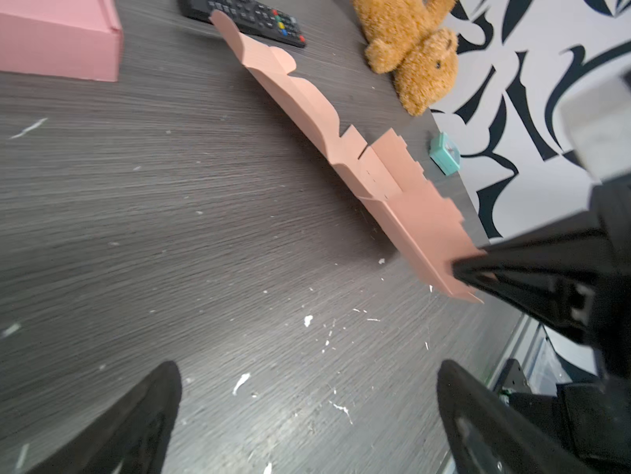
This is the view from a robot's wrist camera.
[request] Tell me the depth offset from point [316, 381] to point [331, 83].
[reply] 15.5 cm
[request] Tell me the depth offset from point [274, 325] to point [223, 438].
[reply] -4.5 cm
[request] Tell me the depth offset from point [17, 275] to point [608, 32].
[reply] 31.4 cm
